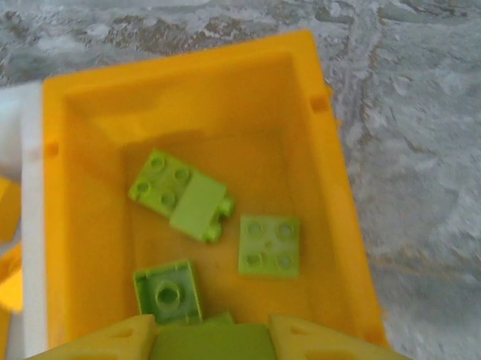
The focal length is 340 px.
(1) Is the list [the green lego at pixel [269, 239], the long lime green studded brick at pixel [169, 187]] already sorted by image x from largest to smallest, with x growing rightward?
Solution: yes
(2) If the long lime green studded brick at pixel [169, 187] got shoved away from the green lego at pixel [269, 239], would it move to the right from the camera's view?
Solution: no
